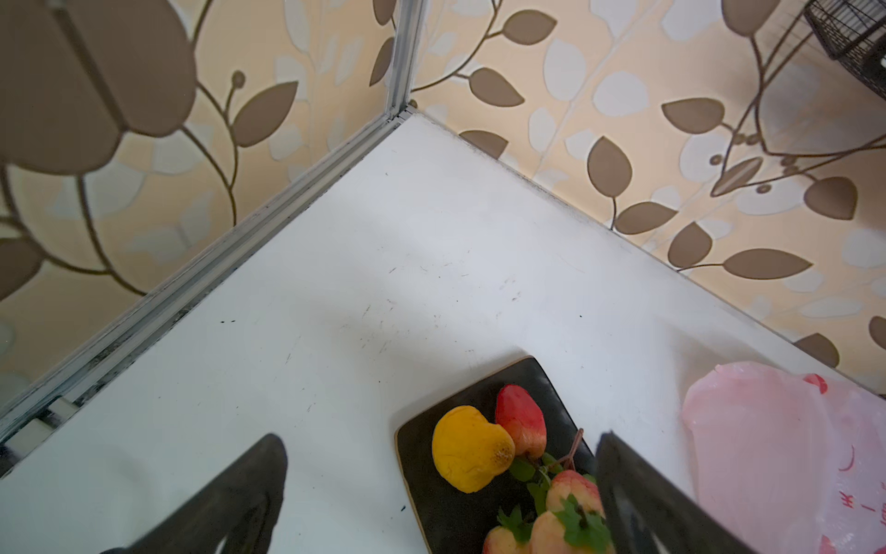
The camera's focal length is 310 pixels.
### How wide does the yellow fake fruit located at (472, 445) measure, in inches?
about 2.6in

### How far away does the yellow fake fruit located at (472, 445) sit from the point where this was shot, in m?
about 0.269m

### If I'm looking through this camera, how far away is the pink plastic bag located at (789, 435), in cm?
about 35.3cm

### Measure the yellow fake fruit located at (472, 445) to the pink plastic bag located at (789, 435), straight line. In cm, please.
about 38.2cm

